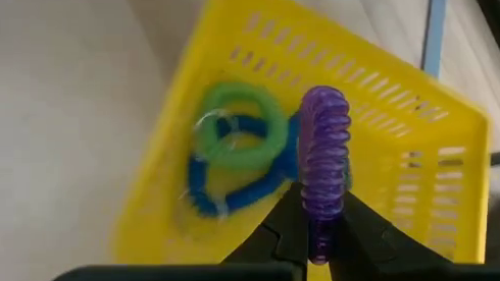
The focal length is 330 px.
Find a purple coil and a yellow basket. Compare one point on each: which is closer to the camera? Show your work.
Purple coil: at (326, 120), depth: about 7.6 cm
Yellow basket: at (264, 44), depth: about 15.2 cm
Comparison: 7.6 < 15.2
Closer to the camera: purple coil
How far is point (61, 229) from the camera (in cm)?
13.6
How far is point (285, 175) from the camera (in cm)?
16.6
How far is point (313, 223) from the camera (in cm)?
8.4
